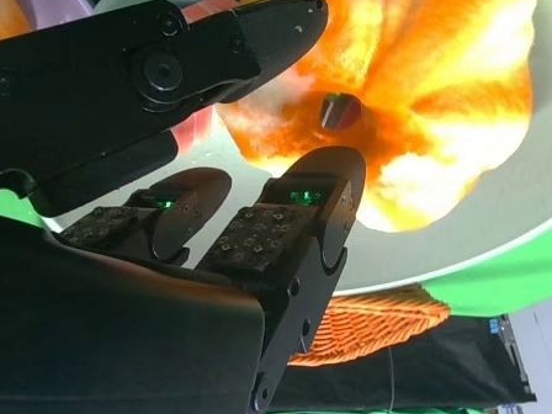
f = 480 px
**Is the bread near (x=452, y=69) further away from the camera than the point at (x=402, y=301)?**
No.

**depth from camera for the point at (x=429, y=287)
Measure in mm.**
About 579 millimeters.

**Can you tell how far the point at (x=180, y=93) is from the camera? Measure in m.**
About 0.081 meters.

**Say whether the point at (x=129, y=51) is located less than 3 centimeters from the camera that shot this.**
No.

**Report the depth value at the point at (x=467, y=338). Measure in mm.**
About 1122 millimeters.

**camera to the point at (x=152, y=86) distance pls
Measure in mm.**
About 77 millimeters.

